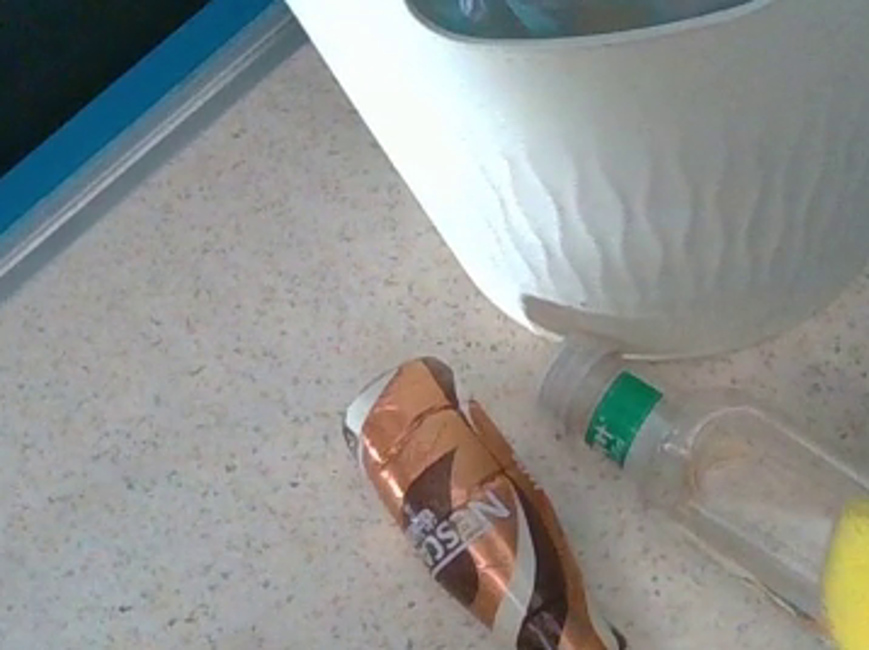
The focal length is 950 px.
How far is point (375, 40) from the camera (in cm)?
25.9
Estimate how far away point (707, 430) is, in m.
0.36
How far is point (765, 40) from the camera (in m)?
0.23
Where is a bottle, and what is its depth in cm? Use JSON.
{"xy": [760, 493], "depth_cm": 34.1}
